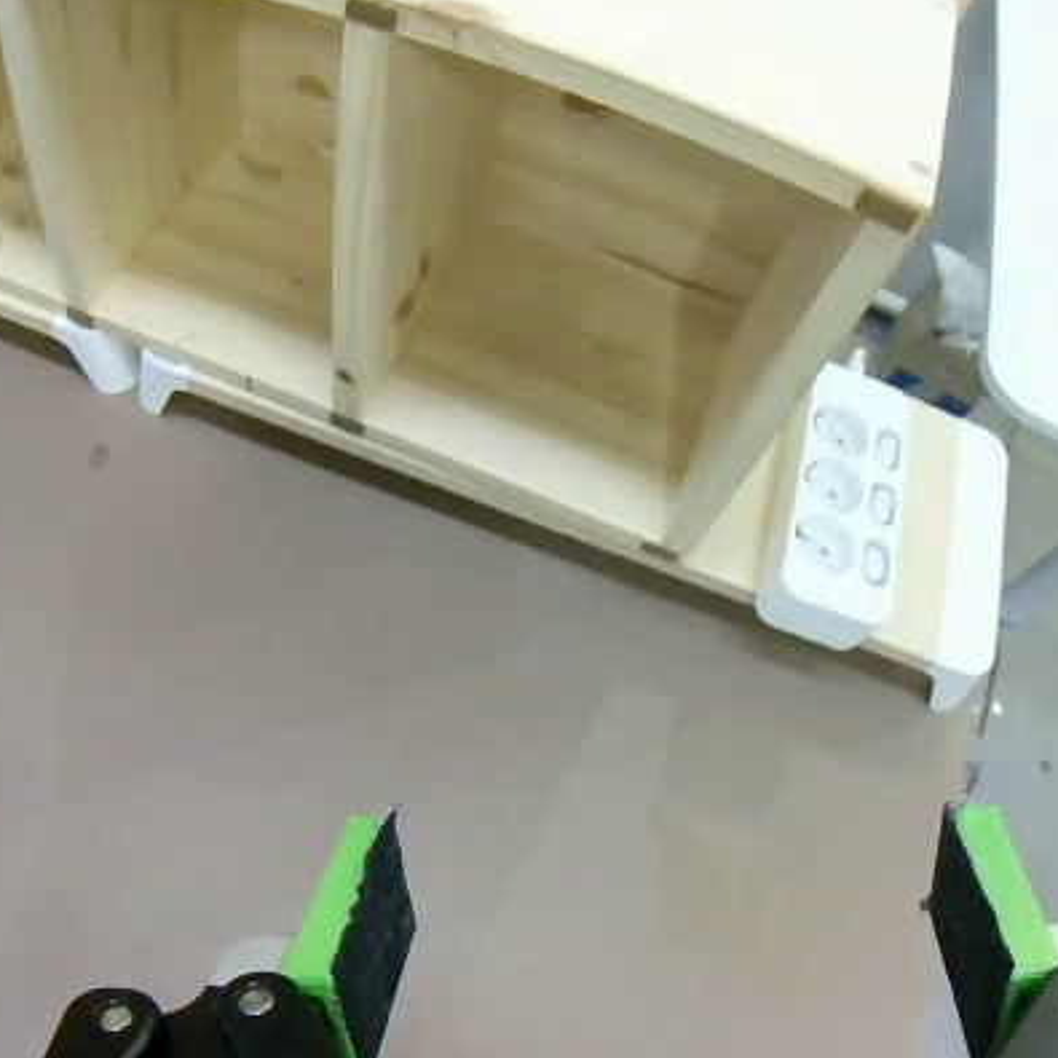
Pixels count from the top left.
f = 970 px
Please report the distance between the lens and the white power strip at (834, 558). approx. 53.5 cm
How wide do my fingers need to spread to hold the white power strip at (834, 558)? approx. 7.8 cm
